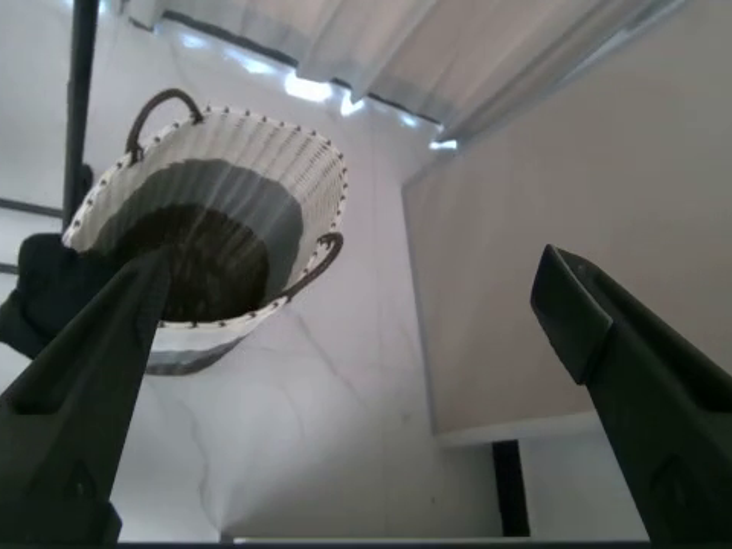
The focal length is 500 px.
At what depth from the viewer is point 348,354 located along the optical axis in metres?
1.272

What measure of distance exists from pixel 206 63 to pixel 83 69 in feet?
2.906

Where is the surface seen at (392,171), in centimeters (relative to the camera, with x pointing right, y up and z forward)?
(8.1, 33.0, 160.4)

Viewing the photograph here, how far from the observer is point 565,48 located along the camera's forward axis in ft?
5.054

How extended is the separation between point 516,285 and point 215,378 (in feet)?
2.392

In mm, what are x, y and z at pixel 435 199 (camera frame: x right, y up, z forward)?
(200, 223, 1493)

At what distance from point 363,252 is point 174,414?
26.59 inches

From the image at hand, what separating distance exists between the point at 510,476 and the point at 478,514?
13.2 centimetres

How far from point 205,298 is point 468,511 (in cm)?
87.6

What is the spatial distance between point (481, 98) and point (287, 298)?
1.279 m

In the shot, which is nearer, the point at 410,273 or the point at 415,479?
the point at 415,479

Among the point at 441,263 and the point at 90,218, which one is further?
the point at 441,263

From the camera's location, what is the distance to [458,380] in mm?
1296

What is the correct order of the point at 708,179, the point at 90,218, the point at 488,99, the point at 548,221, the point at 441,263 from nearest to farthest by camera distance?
the point at 90,218, the point at 708,179, the point at 548,221, the point at 441,263, the point at 488,99

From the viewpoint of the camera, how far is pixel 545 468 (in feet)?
4.178

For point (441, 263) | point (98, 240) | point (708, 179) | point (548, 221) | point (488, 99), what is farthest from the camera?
point (488, 99)

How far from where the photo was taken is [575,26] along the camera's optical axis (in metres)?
1.475

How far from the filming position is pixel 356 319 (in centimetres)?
132.5

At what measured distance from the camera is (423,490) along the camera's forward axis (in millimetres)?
1265

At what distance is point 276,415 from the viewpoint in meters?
1.117

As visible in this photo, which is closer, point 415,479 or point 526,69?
point 415,479

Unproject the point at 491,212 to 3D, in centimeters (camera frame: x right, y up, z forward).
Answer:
(32.0, 16.0, 131.6)

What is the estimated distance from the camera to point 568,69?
1.581 metres
